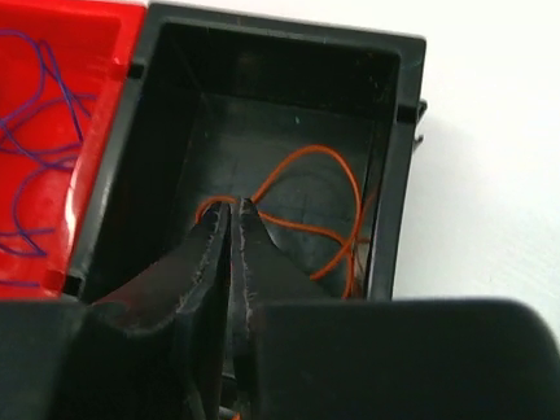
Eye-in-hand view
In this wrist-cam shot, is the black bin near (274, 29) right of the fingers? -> yes
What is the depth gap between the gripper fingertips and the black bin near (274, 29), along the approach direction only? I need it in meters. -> 0.092 metres
